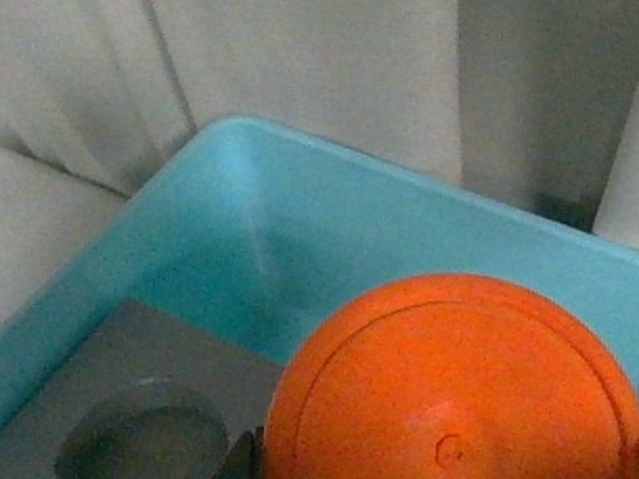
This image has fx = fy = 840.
Is the point at 65,212 more than 30 cm from where the picture was taken?
A. No
B. Yes
B.
Compare the depth of the point at 614,59 and the point at 568,216; which is closer to the camera?
A. the point at 568,216
B. the point at 614,59
B.
What's the distance between the point at 392,293 and the point at 304,42?
A. 8.1 cm
B. 17.5 cm
B.
How far does the point at 501,49 lie from the point of view of this shot?
A. 8.4 cm
B. 14.3 cm
C. 41.6 cm
D. 24.4 cm
D.
Could you estimate how far the point at 304,42 is from the camera?
A. 50.3 cm
B. 26.1 cm
B.
Distance from camera to the point at 181,231: does it exceed 13 cm?
A. Yes
B. No
A.
What's the spatial distance between the point at 65,212 and the point at 181,231?
A. 15.5 cm
B. 7.4 cm
A.
